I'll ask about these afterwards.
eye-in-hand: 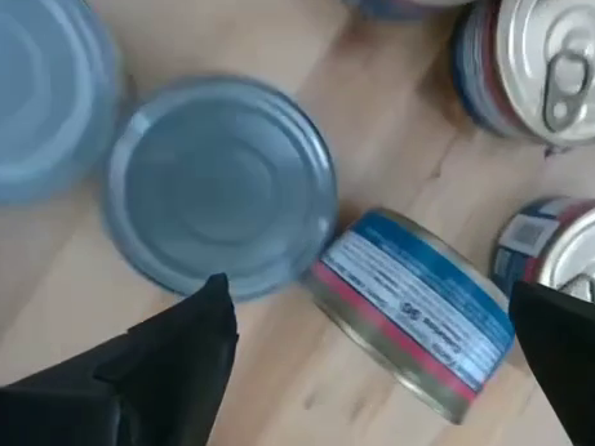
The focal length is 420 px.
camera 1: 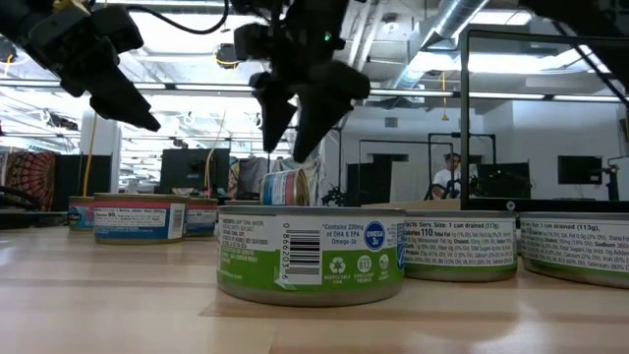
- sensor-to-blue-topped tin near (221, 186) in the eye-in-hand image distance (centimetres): 15.2
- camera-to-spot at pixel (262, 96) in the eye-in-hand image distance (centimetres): 14.8
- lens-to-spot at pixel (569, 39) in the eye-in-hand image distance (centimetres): 15.2
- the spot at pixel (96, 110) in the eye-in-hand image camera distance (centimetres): 14.1
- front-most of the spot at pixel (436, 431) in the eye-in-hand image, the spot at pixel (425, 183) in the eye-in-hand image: spot at pixel (425, 183) in the eye-in-hand image
